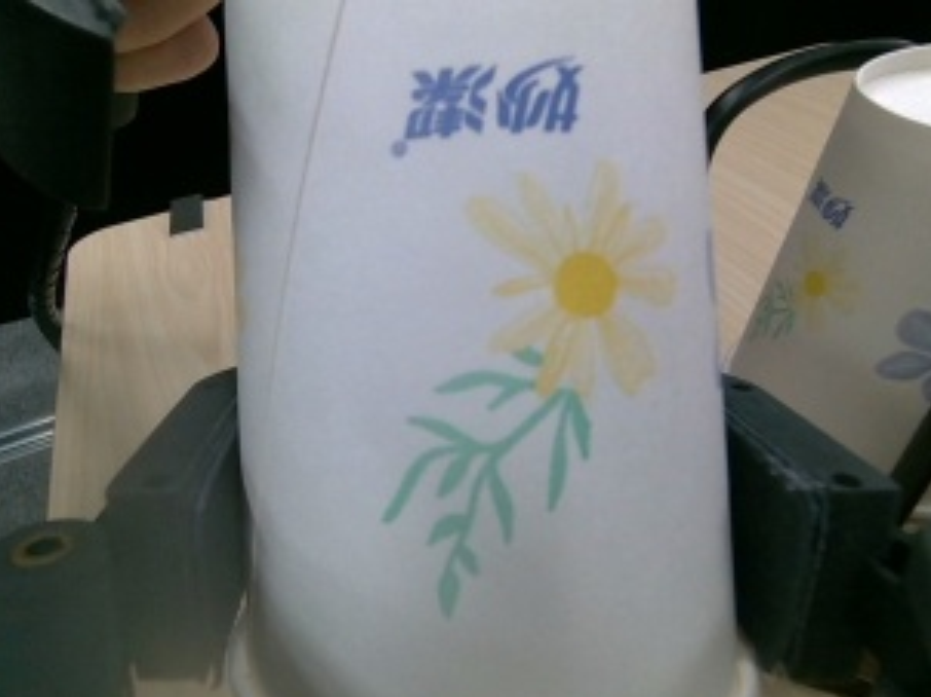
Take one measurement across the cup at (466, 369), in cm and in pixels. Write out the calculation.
Actual size ≈ 4.3 cm
Edges: (240, 370), (715, 368)
Size in the image = √((715 - 240)² + (370 - 368)²) = 475 px
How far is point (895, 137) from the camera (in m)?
0.118
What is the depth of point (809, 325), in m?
0.143
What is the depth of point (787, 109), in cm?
44.0
